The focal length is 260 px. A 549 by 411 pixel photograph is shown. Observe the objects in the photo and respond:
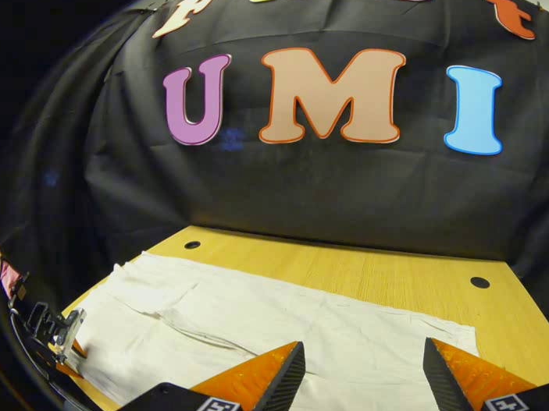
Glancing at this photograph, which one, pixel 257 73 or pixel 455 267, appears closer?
pixel 455 267

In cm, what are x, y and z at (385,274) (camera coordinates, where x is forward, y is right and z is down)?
(54.4, 26.5, 19.2)

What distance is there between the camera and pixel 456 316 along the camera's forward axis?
0.351m

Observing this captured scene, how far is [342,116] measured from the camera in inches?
23.05

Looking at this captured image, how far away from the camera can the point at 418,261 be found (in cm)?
58.0

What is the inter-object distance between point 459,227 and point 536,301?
1.600 feet

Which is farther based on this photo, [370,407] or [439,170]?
[439,170]

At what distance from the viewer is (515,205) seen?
0.445 m

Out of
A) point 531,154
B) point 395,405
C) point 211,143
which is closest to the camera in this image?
point 395,405

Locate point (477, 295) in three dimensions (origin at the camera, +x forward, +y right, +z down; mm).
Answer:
(389, 444, 228)

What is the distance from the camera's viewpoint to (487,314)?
0.324 metres

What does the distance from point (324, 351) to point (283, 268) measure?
1.089 ft

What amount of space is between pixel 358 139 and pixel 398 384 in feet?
1.961

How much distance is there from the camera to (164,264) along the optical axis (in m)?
0.663

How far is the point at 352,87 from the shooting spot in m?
0.552

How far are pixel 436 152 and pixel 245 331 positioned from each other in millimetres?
619

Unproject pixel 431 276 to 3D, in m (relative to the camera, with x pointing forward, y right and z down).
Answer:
(0.504, 0.380, 0.197)

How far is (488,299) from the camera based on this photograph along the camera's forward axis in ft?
1.197

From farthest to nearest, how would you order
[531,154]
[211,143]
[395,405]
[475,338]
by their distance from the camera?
[211,143] → [531,154] → [475,338] → [395,405]

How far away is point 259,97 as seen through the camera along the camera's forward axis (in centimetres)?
63.8

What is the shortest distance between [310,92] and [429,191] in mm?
428

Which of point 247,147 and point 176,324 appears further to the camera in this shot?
point 247,147

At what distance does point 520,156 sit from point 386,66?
0.455 meters
